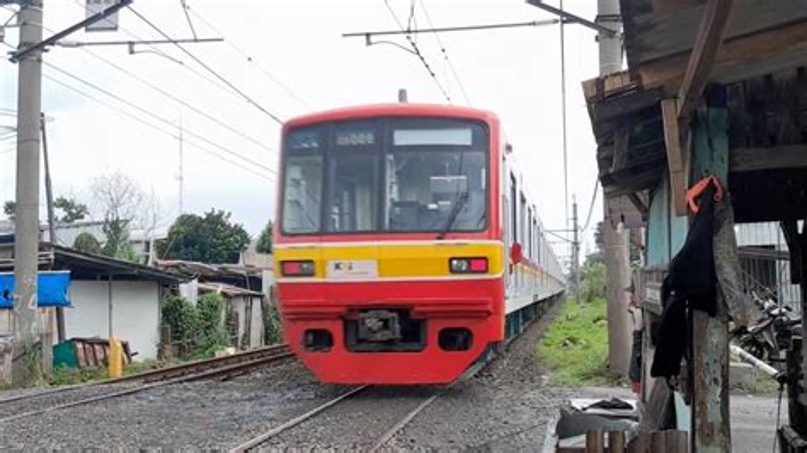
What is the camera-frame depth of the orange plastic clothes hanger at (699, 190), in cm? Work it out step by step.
Edge pixels: (686, 204), (723, 184)
True size across the view ~ 17.6 cm
Size in pixels = sqrt((723 - 686)**2 + (204 - 184)**2) = 42 px
Focal length ~ 870 px
Distance = focal length * true size / size in pixels = 870 * 17.6 / 42 = 364.6 cm
